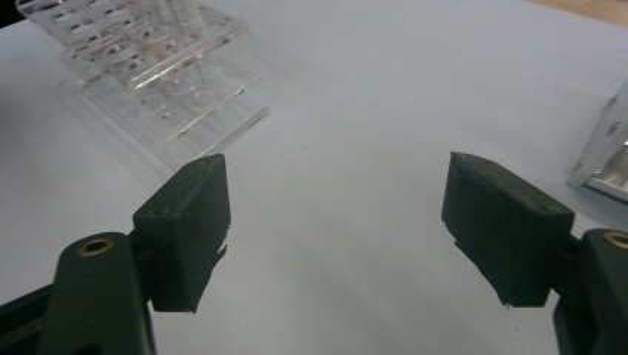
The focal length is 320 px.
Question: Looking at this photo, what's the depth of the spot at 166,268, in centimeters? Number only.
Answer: 7.0

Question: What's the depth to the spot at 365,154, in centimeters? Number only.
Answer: 21.8

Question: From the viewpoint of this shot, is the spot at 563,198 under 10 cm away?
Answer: nope

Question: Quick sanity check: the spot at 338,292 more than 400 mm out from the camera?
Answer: nope

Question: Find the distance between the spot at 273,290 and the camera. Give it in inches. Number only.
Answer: 6.6

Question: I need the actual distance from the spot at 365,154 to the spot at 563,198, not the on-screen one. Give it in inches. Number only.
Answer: 4.7

